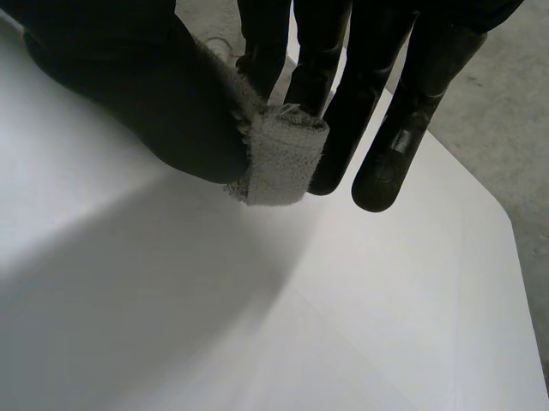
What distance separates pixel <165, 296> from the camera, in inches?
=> 6.2 in
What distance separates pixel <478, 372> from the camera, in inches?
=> 10.8 in
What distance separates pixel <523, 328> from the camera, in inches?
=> 15.0 in
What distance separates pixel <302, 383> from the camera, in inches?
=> 6.8 in
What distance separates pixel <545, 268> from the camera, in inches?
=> 25.7 in
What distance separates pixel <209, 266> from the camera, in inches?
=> 7.1 in
